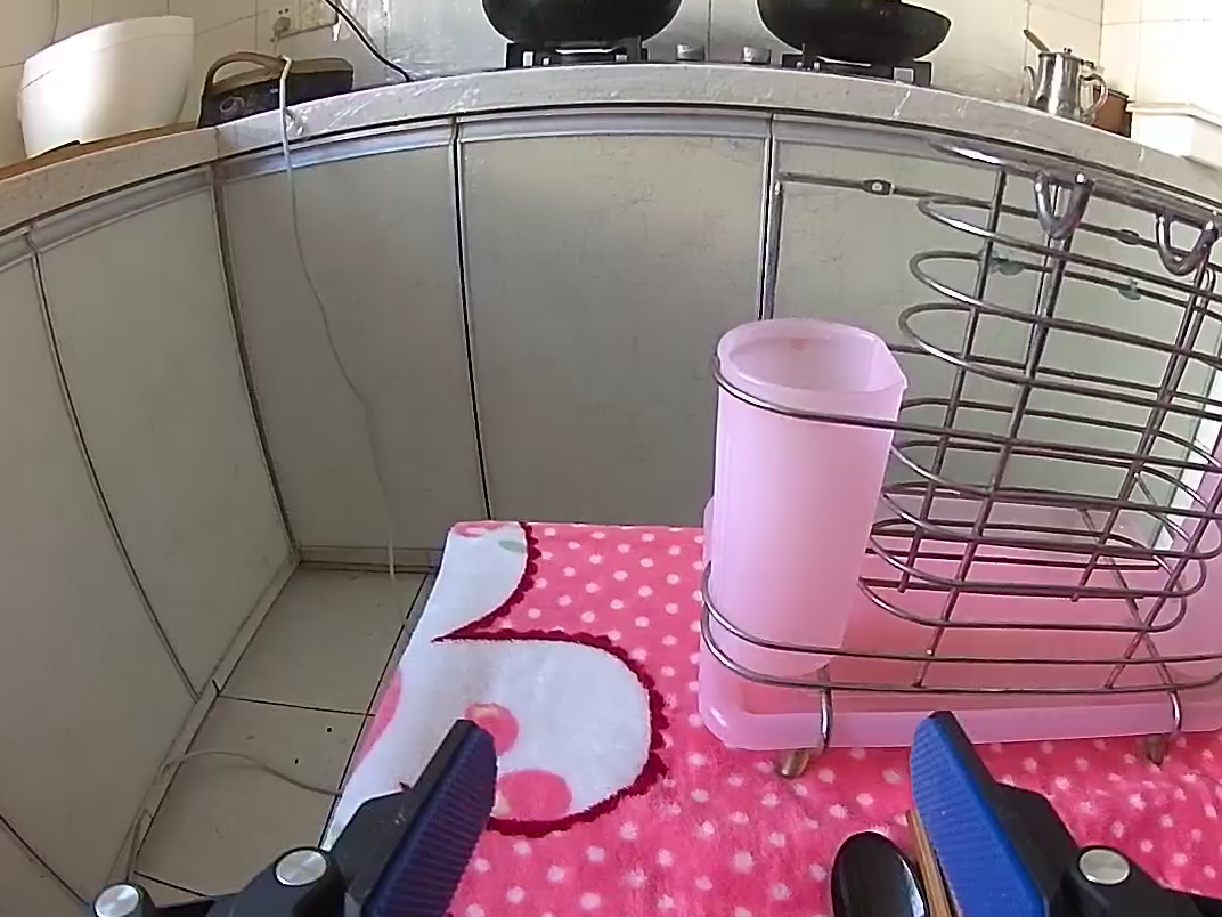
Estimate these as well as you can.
I need the width of the pink cup near (799, 486). Use mm. Tell me briefly. 55 mm
how long the pink cup near (799, 486) in real life
Use mm. Tell me briefly. Roughly 117 mm.
The pink cup near (799, 486) — depth, in mm? Tell me briefly. 217 mm or so.
Estimate how far the pink cup near (799, 486) lies from the dark spoon near (874, 883) in the physical scene. Use mm. Tell me briefly. Straight line: 147 mm.
